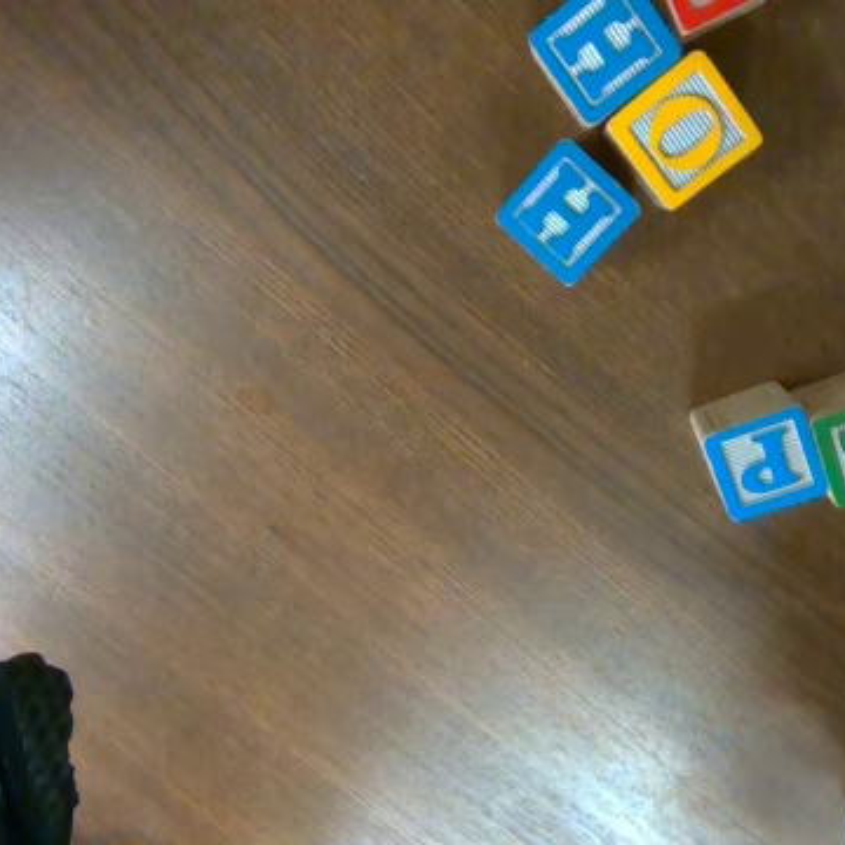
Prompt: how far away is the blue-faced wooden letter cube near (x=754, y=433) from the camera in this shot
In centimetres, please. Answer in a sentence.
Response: The distance between the lens and the blue-faced wooden letter cube near (x=754, y=433) is 22.5 cm.

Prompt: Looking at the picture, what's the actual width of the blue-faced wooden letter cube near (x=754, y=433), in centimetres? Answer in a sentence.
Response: The real width of the blue-faced wooden letter cube near (x=754, y=433) is roughly 3.0 cm.

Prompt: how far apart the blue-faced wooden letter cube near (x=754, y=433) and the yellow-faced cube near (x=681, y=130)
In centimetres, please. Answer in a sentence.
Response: The straight-line distance between the blue-faced wooden letter cube near (x=754, y=433) and the yellow-faced cube near (x=681, y=130) is 8.9 cm.

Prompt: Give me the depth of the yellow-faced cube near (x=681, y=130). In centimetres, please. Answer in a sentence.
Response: From the viewpoint of this photo, the yellow-faced cube near (x=681, y=130) is 20.5 cm away.

